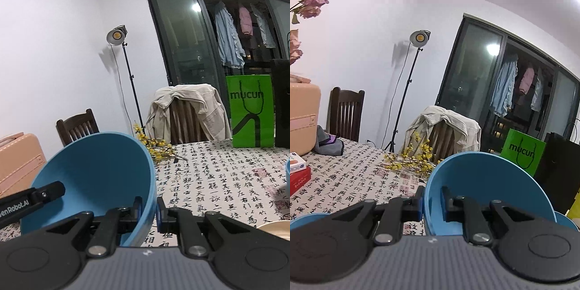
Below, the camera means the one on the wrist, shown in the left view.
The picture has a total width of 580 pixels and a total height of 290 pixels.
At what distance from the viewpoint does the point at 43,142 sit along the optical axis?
85.1 cm

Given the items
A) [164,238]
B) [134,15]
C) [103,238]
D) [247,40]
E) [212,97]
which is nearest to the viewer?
[103,238]

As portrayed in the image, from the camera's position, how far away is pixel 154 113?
134.6cm

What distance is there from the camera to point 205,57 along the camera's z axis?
6.014ft

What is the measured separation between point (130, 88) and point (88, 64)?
22.35 inches

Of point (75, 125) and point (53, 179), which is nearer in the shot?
point (53, 179)

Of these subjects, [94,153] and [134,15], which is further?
[134,15]

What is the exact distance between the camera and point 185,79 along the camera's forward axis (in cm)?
200.0

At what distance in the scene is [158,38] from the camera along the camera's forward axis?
1786mm

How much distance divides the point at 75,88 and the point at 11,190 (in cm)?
96.5

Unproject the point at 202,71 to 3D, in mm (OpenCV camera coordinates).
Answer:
(703, -938, 1922)

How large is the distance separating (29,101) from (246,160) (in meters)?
1.064

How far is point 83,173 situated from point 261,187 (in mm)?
412

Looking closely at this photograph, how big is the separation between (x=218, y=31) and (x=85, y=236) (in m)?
3.045

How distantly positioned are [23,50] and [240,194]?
48.29 inches

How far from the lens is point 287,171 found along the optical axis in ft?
0.881

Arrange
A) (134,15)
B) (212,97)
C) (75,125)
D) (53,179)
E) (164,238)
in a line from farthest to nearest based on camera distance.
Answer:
(134,15) → (212,97) → (75,125) → (164,238) → (53,179)

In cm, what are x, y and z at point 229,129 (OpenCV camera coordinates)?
(70.1, -14.1, 129.9)

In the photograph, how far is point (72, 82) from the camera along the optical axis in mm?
1180

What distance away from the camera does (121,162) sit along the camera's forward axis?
0.176 m

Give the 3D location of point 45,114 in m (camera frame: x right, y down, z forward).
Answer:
(-0.596, -0.192, 0.886)

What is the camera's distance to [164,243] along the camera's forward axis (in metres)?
0.283

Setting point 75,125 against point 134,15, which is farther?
point 134,15
